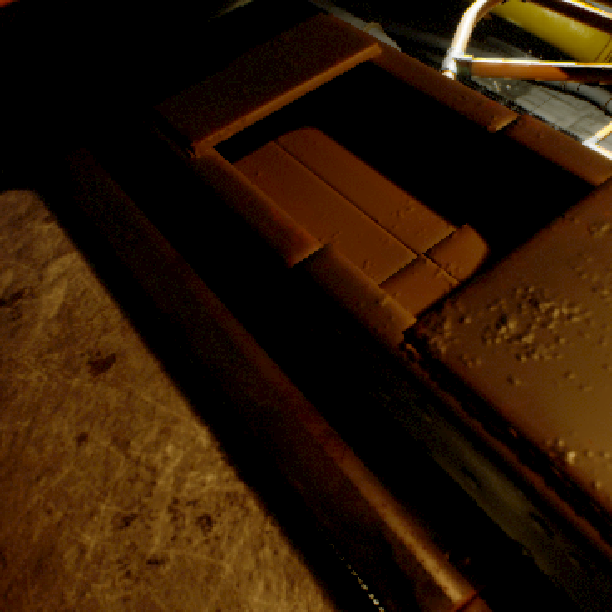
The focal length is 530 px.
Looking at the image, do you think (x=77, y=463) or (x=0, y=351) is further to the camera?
(x=0, y=351)

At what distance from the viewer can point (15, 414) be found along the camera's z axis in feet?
2.80

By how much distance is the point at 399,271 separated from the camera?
100 centimetres

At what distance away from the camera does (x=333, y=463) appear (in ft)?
2.07

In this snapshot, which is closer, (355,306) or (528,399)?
(528,399)

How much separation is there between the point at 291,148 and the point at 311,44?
214mm

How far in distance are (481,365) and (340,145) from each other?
30.3 inches

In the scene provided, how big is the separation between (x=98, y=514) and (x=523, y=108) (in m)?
11.0

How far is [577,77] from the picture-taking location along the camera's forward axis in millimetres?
2557

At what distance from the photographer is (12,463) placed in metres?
0.80

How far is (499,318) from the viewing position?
671 millimetres

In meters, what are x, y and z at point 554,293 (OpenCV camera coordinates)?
(0.33, -0.02, 0.68)

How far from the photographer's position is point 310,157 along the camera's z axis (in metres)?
1.25

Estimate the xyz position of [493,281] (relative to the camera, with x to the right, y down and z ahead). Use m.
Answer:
(0.26, -0.03, 0.71)

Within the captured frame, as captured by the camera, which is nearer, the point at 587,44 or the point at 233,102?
the point at 233,102

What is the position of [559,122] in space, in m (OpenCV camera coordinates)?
(4.73, -3.36, 9.85)

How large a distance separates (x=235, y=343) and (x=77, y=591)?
37cm

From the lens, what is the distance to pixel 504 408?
593 mm

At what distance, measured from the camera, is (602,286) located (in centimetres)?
67

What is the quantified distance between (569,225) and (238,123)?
62 centimetres

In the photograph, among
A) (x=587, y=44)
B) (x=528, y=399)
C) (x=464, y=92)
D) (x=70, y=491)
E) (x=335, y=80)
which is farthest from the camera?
(x=587, y=44)

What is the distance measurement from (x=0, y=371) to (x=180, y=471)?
0.38 m

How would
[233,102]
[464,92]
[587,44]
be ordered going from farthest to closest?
[587,44]
[233,102]
[464,92]
